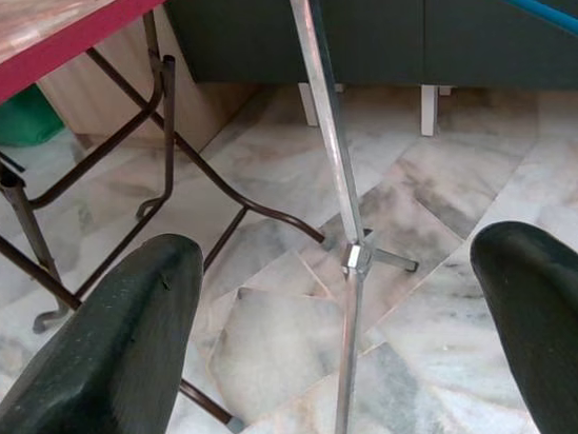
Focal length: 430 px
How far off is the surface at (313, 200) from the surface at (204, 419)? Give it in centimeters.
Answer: The estimated distance from the surface at (313, 200) to the surface at (204, 419) is 62.2 centimeters.
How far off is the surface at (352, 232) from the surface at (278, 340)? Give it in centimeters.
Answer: The estimated distance from the surface at (352, 232) to the surface at (278, 340) is 39.6 centimeters.
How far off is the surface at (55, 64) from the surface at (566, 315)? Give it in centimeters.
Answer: The estimated distance from the surface at (55, 64) to the surface at (566, 315) is 38.9 centimeters.
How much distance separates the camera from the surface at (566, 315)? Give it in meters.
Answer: The camera is separated from the surface at (566, 315) by 0.066 meters.
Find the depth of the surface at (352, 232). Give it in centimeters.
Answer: The camera sees the surface at (352, 232) at a depth of 61.7 centimeters.
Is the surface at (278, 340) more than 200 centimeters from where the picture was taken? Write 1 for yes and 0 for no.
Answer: 0
